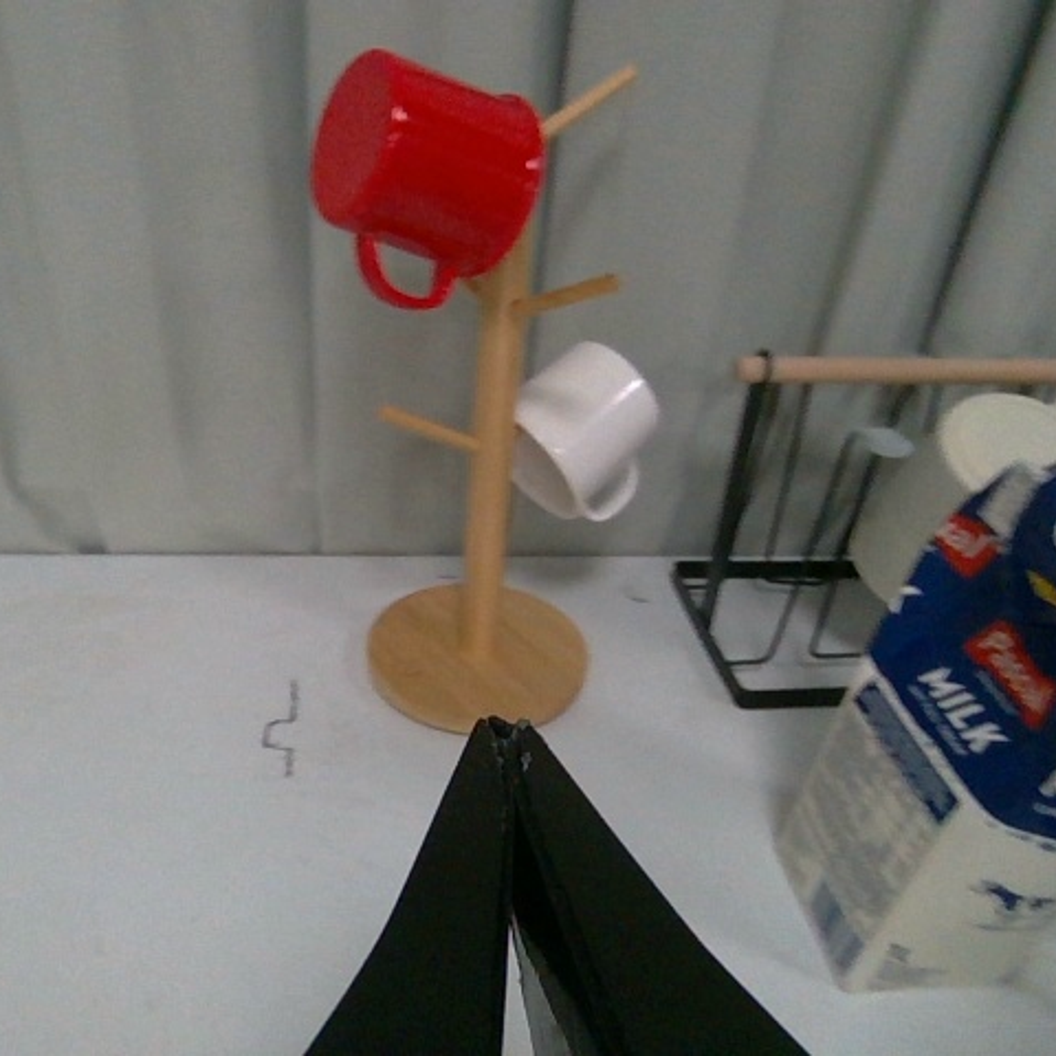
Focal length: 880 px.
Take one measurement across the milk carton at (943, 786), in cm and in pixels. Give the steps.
Real size ≈ 17.7 cm
Edges: (943, 522), (943, 984)
Apparent size = 984 - 522 = 462 px
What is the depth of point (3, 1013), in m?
0.328
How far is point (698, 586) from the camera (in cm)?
57.4
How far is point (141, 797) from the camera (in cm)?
41.9
